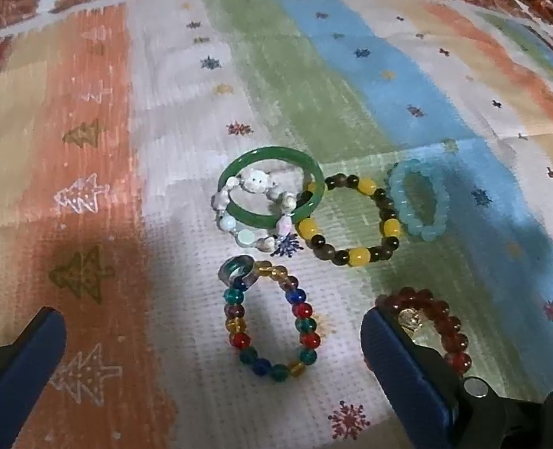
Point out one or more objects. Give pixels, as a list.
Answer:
- multicolour bead bracelet (306,340)
- ring (229,275)
- dark red bracelet (453,328)
- white charm bracelet (255,182)
- yellow-and-brown bead bracelet (362,256)
- green bangle (267,153)

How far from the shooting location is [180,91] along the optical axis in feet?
1.059

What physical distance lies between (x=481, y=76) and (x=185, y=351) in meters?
0.505

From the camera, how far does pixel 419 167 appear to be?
297 mm

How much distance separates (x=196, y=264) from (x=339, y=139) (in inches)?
6.57

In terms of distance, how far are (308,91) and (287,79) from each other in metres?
0.029

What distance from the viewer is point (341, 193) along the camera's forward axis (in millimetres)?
268

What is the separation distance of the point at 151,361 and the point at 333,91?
0.298 metres

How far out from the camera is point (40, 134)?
27.0 cm

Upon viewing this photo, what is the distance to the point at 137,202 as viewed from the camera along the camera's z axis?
0.788 ft

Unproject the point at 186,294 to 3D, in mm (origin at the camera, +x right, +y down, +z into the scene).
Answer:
(-52, 42, 206)

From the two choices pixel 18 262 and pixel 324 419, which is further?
pixel 18 262

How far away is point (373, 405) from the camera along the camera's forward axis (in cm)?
17.9

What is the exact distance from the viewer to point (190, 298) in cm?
20.4

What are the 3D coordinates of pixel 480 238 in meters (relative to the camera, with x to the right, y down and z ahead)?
(0.166, 0.013, 0.260)

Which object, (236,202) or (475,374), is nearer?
(475,374)

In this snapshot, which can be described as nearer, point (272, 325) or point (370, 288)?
point (272, 325)

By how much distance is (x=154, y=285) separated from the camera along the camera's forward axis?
20.7 centimetres
